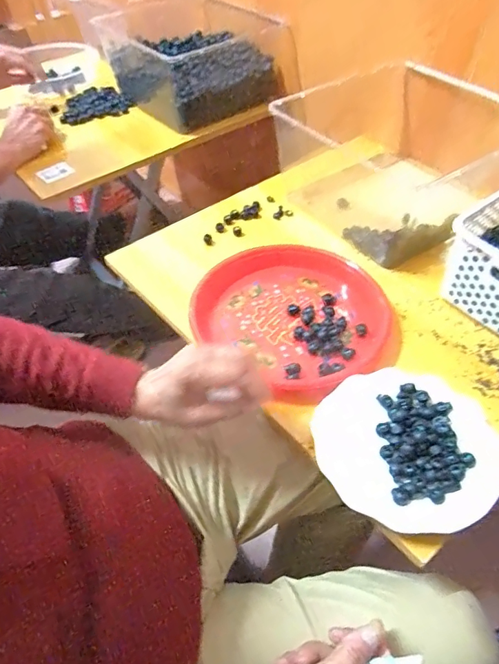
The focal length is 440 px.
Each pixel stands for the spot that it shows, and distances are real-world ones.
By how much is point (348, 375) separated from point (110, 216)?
1.161 metres

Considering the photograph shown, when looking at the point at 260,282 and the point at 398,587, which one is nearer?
the point at 398,587

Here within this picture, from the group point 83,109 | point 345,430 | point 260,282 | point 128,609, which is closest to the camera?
point 128,609

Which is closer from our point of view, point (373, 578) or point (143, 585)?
point (143, 585)

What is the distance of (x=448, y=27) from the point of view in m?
0.757

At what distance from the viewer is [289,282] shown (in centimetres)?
64.4

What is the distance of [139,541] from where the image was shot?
40.3cm

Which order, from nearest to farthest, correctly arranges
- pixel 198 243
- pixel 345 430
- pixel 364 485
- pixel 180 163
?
pixel 364 485 < pixel 345 430 < pixel 198 243 < pixel 180 163

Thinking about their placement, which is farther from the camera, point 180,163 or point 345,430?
point 180,163

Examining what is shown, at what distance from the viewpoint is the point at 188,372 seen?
0.400m

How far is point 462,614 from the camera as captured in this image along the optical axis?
0.406 metres

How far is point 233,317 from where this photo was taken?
0.597 m

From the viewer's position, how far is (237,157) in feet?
5.450

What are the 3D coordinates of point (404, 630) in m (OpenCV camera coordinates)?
(0.147, 0.285, 0.394)

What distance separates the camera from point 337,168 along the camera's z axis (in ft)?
2.823

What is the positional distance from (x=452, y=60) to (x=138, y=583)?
88.1 centimetres

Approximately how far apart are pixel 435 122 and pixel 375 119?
112 millimetres

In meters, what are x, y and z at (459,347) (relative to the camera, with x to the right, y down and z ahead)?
(0.268, 0.023, 0.570)

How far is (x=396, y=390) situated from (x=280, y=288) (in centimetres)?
22.6

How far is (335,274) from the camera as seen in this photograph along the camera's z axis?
2.097ft

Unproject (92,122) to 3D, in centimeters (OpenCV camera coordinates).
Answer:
(-34.6, -45.0, 102.1)

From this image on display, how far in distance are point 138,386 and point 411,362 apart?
335 millimetres

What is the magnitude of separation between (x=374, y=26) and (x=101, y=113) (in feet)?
1.923
